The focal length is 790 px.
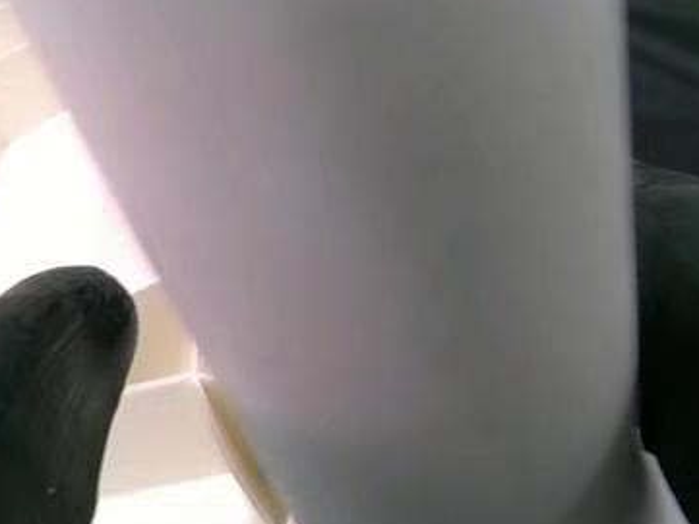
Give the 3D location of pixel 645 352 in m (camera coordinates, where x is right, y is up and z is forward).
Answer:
(0.025, -0.008, 0.071)

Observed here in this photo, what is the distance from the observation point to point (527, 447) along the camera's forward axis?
2.66 inches

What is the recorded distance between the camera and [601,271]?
0.210ft

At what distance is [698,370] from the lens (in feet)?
0.217

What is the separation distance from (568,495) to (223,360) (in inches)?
1.26

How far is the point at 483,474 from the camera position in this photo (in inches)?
2.67

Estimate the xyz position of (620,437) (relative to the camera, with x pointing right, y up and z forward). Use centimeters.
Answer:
(2.4, -1.5, 7.4)

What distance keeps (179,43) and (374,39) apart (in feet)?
0.040

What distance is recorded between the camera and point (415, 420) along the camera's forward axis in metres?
0.064

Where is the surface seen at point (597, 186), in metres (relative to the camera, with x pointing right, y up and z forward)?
(0.018, 0.006, 0.061)

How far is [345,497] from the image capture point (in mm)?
72

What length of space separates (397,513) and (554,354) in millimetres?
20

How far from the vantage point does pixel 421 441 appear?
0.065 m

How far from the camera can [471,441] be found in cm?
6.6

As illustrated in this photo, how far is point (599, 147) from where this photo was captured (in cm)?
5.9

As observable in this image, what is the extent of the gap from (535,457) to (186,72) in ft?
0.141
